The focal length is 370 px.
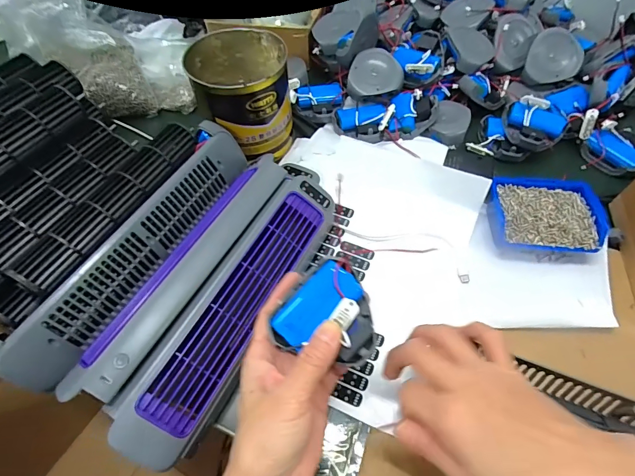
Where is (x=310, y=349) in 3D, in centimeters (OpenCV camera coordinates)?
(-0.4, 7.4, 24.1)

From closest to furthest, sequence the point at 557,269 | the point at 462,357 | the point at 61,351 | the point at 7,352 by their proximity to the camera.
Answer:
the point at 462,357 < the point at 7,352 < the point at 61,351 < the point at 557,269

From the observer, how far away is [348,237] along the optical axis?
1.404 ft

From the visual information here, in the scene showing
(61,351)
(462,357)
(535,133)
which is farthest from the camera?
(535,133)

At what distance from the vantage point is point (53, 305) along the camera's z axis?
0.300 m

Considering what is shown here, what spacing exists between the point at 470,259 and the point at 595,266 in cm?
13.1

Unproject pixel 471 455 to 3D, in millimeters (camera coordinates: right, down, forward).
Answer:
(86, 121, 203)

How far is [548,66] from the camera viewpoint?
51.7 centimetres

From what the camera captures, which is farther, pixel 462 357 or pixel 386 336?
pixel 386 336

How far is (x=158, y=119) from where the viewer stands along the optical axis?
543 mm

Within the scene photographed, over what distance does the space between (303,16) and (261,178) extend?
359 mm

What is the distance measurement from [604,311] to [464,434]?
10.11 inches

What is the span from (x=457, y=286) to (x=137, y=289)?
328 mm

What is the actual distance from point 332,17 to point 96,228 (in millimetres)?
443

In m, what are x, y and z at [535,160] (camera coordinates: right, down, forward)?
(0.297, -0.105, 0.497)

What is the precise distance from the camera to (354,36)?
503mm

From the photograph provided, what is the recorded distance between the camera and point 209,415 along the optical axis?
30.5 cm

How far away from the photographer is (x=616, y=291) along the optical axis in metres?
0.400

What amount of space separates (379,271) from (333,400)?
0.143 m

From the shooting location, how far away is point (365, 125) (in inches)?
19.66

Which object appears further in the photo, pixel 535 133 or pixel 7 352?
pixel 535 133

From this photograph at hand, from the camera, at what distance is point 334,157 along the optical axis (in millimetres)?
462

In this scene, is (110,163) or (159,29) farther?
(159,29)
